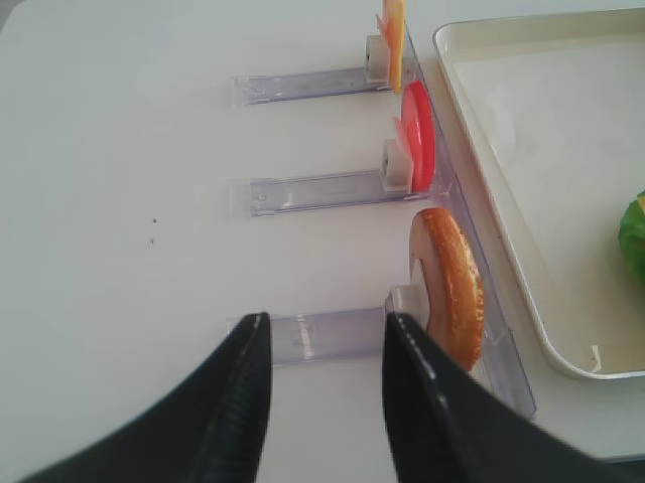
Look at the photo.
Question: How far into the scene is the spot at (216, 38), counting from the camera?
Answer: about 546 millimetres

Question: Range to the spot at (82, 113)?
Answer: about 482 millimetres

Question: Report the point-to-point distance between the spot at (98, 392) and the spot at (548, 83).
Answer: about 456 millimetres

